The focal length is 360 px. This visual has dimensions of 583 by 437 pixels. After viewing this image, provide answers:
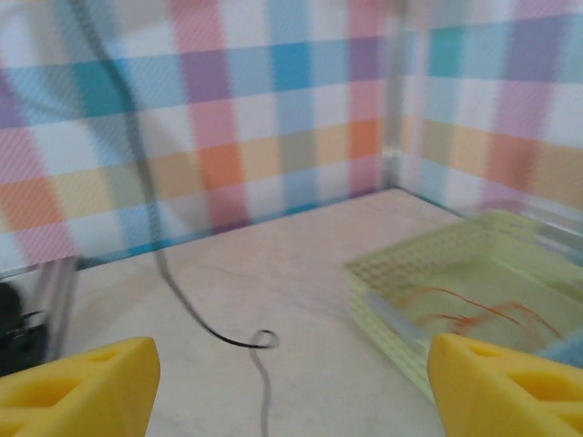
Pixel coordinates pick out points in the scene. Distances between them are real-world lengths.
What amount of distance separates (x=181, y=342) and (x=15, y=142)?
17.30 inches

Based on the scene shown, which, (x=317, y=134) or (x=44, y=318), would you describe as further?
(x=317, y=134)

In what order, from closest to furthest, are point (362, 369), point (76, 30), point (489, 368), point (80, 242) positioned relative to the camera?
point (489, 368) < point (362, 369) < point (76, 30) < point (80, 242)

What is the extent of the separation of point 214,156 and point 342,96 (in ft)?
1.017

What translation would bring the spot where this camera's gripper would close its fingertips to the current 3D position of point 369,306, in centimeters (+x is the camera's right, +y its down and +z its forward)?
(8.6, 5.7, 28.9)

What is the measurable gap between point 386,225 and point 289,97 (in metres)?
0.327

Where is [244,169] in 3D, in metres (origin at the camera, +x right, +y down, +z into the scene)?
(-0.090, -0.106, 0.760)

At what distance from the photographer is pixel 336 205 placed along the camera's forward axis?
2.633 ft

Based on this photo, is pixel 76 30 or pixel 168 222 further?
pixel 168 222

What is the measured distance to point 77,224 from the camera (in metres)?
0.670

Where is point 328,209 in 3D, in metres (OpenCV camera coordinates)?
(0.090, -0.022, 0.786)

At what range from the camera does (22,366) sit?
1.296 feet

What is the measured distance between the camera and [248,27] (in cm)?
65.7

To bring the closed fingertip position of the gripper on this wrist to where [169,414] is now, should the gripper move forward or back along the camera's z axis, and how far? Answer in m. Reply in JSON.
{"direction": "forward", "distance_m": 0.272}

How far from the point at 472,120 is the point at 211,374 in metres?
0.617

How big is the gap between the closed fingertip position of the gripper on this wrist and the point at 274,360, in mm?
351

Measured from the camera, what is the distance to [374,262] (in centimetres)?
46.2

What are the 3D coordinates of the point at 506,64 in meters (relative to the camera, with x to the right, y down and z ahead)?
(0.357, -0.254, 0.578)

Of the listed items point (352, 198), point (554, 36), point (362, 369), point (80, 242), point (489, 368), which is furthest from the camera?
point (352, 198)

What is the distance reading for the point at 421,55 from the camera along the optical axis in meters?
0.738

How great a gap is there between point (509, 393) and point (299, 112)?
0.745 meters

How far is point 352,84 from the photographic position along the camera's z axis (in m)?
0.785

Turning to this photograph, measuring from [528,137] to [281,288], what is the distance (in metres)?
0.465

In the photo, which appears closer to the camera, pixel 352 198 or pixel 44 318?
pixel 44 318

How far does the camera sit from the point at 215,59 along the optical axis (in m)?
0.654

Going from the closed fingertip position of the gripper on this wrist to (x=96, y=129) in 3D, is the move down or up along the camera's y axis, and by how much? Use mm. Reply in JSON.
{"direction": "up", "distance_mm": 192}

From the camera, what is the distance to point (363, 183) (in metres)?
0.900
